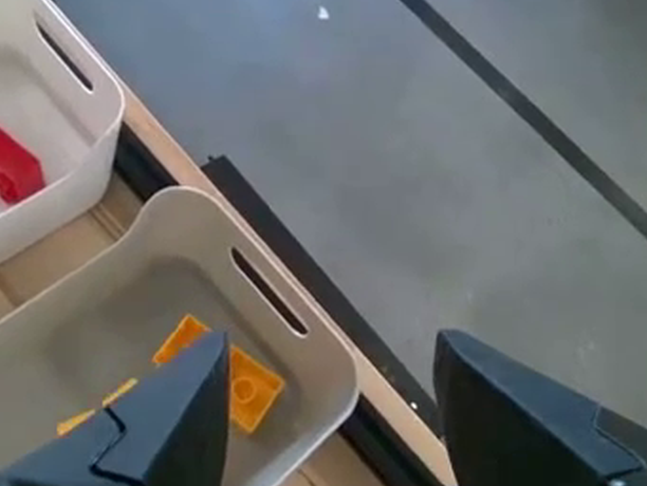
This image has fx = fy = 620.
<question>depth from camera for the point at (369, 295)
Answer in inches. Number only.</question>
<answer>54.0</answer>
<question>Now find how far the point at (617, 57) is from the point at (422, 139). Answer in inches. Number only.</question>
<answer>32.8</answer>
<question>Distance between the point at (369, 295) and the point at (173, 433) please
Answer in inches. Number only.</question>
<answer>51.7</answer>
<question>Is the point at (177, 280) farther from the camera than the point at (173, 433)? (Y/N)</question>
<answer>Y</answer>
